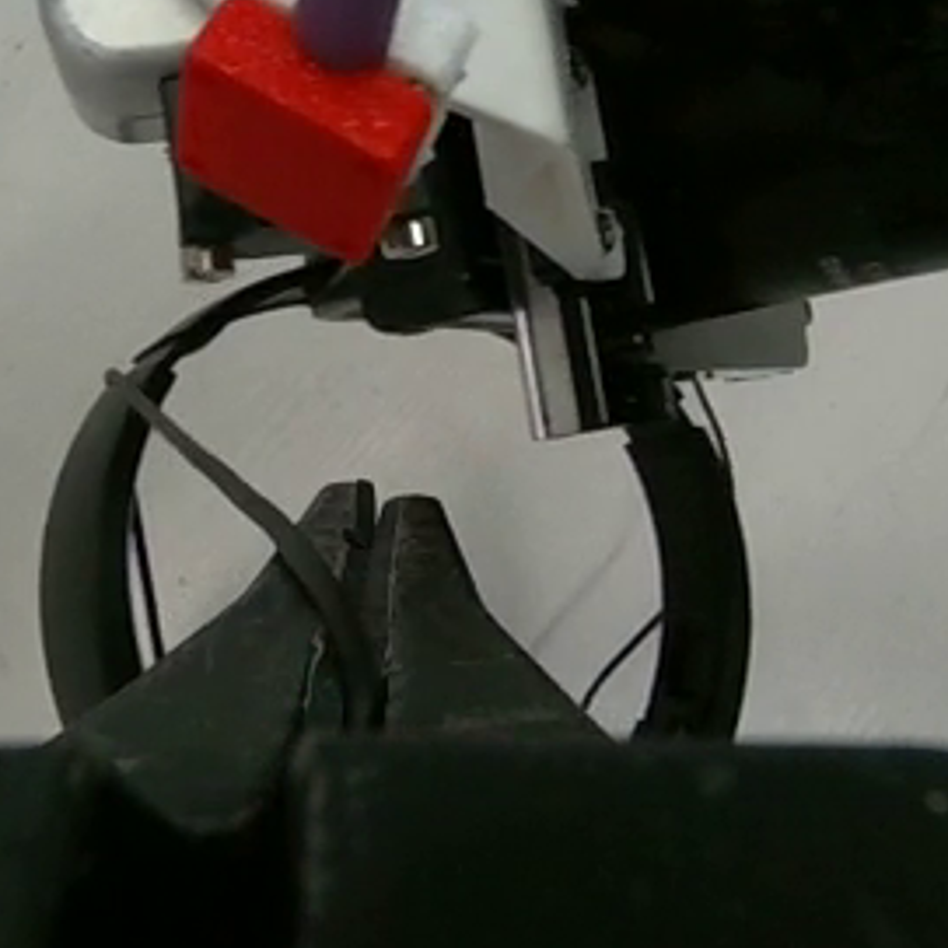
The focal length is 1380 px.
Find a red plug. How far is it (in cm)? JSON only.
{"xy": [302, 120], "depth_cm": 9.9}
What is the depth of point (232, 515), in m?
0.43
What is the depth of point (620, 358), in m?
0.17
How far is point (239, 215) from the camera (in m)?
0.12
